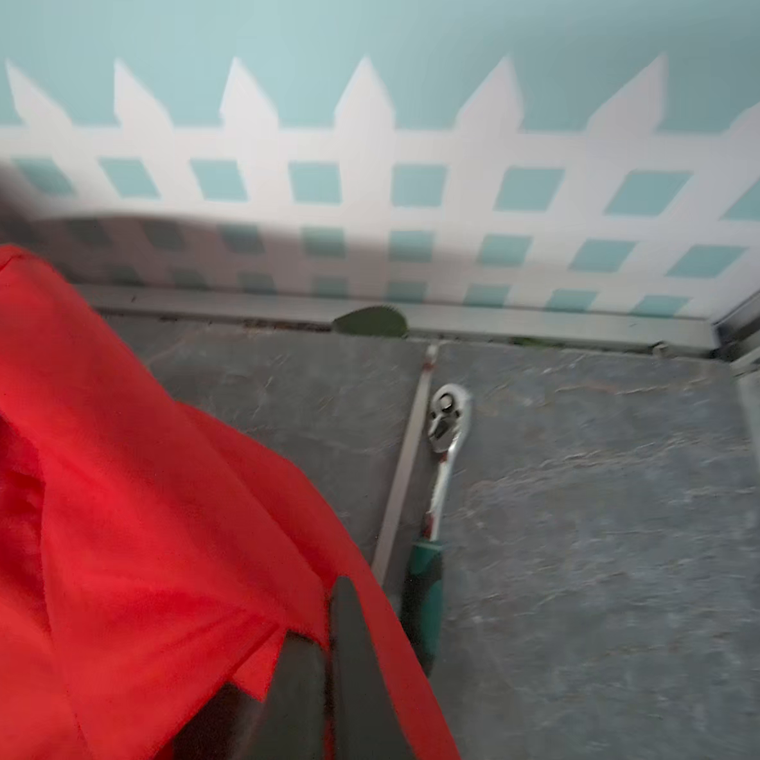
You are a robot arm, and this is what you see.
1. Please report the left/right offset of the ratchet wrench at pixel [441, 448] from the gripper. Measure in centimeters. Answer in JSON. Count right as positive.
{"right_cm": 6.6}
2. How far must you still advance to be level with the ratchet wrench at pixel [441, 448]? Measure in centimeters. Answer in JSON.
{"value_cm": 15.2}
